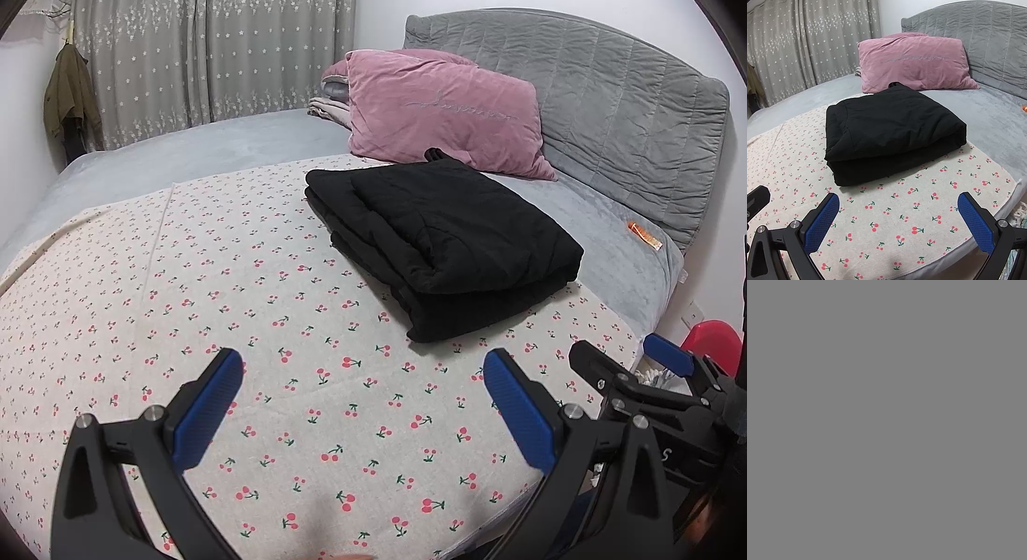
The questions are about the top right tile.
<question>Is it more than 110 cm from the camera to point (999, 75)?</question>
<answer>No</answer>
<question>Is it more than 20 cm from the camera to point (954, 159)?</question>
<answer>Yes</answer>
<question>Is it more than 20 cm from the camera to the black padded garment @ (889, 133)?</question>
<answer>Yes</answer>
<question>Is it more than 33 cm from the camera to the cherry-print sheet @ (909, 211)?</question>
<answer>No</answer>
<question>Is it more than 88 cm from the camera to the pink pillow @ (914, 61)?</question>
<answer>No</answer>
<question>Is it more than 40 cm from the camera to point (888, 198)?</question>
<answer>No</answer>
